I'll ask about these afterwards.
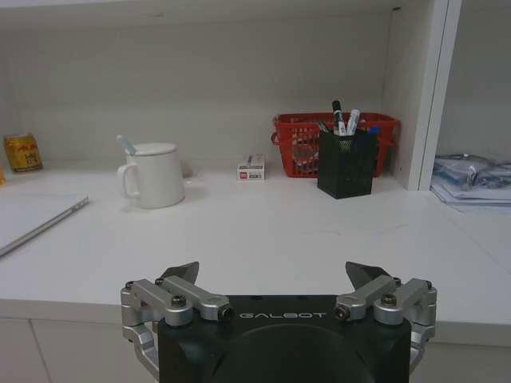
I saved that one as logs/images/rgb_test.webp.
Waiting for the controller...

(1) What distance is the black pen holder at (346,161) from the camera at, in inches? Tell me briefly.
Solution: Estimated at 20.6 in.
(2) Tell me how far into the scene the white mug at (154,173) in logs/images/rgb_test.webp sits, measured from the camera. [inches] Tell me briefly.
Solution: About 19.8 in from the camera.
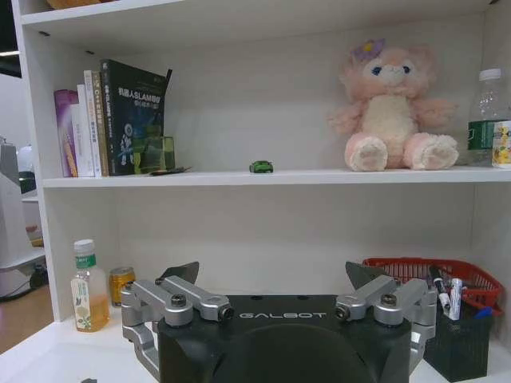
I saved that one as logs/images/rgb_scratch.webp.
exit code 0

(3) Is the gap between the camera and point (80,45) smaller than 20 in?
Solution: No
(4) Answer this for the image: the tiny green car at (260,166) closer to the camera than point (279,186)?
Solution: Yes
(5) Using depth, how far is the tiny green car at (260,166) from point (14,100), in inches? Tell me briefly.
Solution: Roughly 168.6 in in a straight line.
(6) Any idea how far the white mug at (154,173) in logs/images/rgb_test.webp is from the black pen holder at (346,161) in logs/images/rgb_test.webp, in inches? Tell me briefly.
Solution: Estimated: 12.4 in.
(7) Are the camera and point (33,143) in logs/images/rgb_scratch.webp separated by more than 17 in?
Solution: Yes
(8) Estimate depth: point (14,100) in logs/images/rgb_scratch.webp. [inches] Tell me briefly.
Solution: Maybe 143.6 in.
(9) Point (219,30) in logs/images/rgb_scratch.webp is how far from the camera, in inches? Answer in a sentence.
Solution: It's roughly 27.8 in from the lens.
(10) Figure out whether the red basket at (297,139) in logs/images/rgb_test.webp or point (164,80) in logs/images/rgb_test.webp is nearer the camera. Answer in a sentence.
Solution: That's the red basket at (297,139) in logs/images/rgb_test.webp.
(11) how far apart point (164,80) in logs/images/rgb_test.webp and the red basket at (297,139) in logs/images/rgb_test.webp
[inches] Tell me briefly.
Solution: Around 15.3 in, point to point.
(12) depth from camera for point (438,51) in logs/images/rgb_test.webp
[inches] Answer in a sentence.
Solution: That's 19.2 in.
